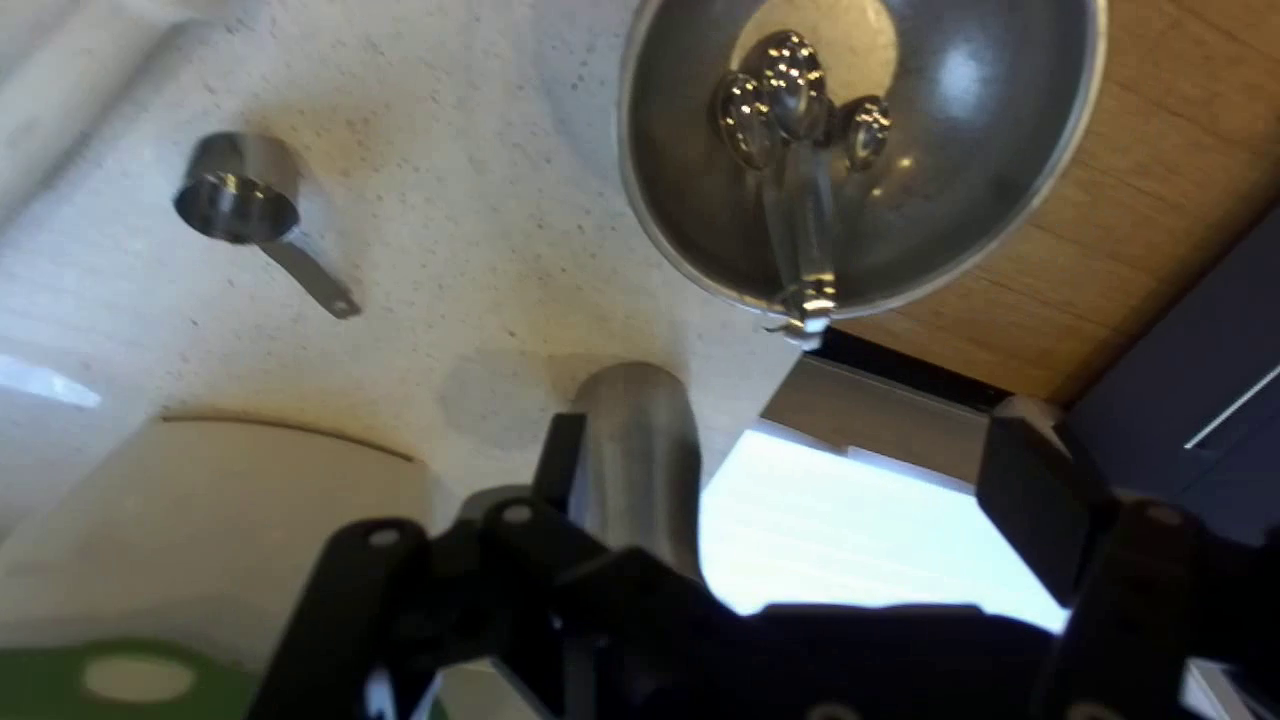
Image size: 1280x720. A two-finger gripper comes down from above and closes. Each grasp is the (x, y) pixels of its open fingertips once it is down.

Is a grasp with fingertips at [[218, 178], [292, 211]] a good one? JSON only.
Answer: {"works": false, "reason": "too_narrow"}

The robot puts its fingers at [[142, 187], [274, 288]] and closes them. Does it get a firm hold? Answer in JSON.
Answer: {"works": false, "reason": "misses"}

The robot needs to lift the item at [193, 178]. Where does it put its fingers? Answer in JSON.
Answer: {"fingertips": [[180, 126], [319, 233]]}

